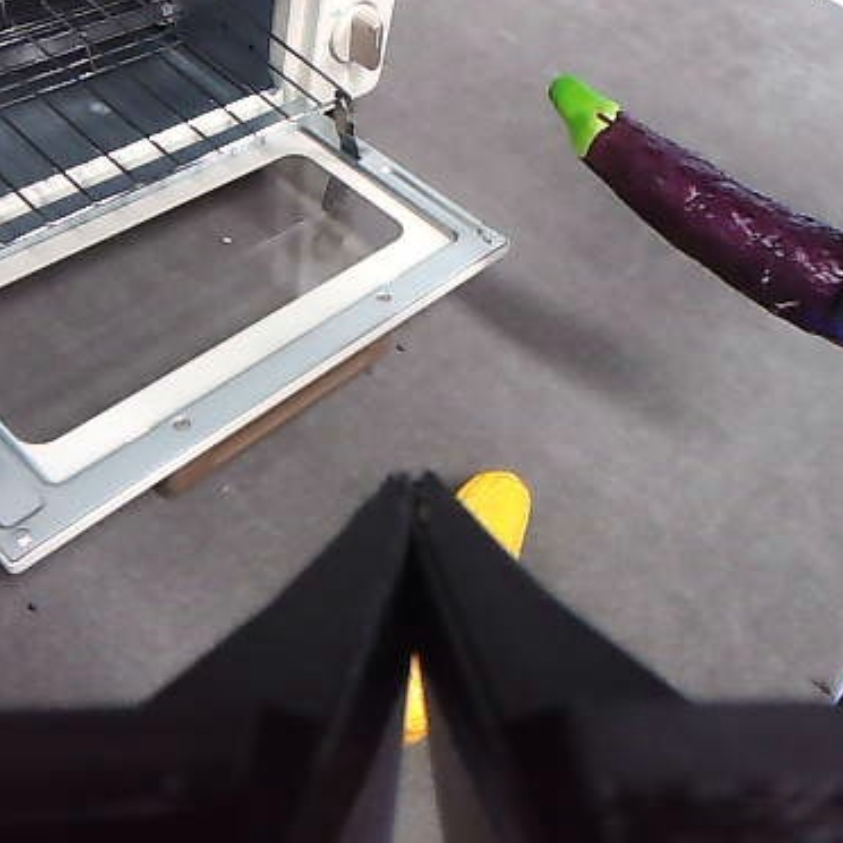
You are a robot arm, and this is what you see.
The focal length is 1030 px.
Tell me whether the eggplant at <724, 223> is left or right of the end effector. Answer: right
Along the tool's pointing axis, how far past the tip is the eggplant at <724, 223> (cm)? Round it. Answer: 28 cm
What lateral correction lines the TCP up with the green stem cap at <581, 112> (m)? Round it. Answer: 0.07 m to the right
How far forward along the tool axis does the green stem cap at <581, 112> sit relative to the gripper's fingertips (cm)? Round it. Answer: 33 cm
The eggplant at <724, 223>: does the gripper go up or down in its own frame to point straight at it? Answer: down
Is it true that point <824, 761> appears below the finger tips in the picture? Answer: yes
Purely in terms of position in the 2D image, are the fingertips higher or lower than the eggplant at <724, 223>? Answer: lower
